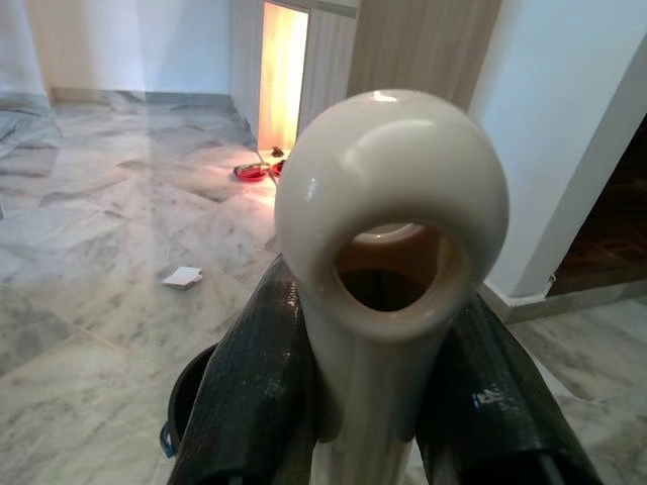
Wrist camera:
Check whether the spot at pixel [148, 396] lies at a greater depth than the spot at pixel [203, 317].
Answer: no
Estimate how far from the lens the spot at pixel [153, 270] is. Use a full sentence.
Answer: The distance between the lens and the spot at pixel [153, 270] is 1284 mm.
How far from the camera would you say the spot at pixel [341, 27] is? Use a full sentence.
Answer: In this image, the depth of the spot at pixel [341, 27] is roughly 1179 mm.
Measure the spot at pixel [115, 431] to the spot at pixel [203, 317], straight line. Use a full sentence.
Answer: The distance of the spot at pixel [115, 431] from the spot at pixel [203, 317] is about 354 mm.
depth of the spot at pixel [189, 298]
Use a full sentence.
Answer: The distance between the lens and the spot at pixel [189, 298] is 1196 mm.
